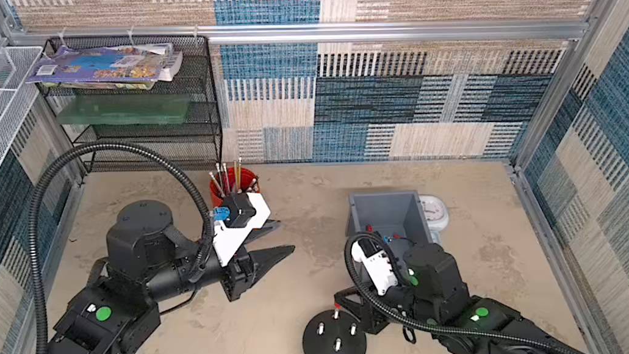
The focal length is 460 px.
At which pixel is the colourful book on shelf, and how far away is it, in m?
(140, 66), 0.831 m
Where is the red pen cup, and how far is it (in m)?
(232, 182), 1.022 m
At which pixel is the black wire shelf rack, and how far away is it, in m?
(163, 122), 0.957 m
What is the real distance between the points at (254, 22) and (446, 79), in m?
0.47
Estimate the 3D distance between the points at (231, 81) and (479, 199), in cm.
67.5
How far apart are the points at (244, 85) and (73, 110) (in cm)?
38.2
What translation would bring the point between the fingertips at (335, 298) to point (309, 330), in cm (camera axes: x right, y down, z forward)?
-4.2, 7.3, 6.7
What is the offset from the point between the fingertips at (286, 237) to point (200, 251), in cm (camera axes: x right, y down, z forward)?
-10.4, 1.2, -6.9
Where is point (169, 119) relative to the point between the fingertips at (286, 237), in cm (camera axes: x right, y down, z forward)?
-23.9, -22.5, 33.3
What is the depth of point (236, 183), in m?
1.02
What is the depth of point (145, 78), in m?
0.81
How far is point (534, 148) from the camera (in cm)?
120.7
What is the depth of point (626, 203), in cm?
89.9
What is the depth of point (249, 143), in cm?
122.1
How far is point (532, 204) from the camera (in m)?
1.20
